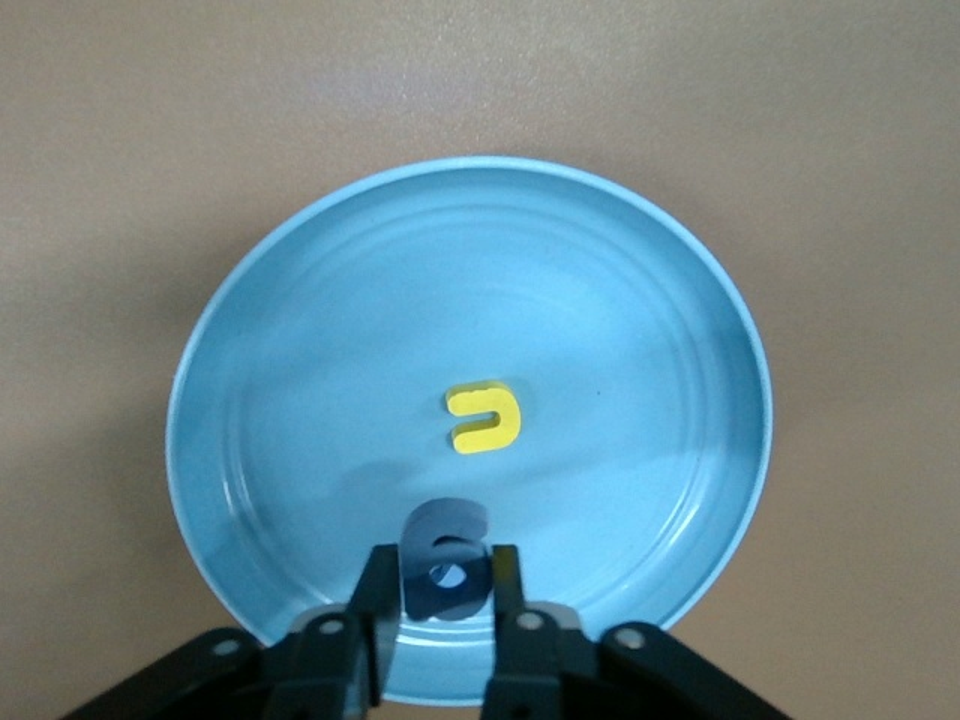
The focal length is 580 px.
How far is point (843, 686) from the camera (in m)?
0.28
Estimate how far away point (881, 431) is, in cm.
23.1
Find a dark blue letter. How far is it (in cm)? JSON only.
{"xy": [446, 563], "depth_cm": 14.6}
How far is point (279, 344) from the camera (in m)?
0.19
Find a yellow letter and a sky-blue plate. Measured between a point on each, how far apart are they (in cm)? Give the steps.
Yellow letter: at (483, 419), depth ≈ 20.5 cm
Sky-blue plate: at (600, 345), depth ≈ 20.2 cm
Gap in the image plane ≈ 4.8 cm
Depth gap = 20.5 − 20.2 = 0.3 cm
Straight-line distance = √(gap in the image plane² + depth gap²) = √(4.8² + 0.3²) = 4.8 cm
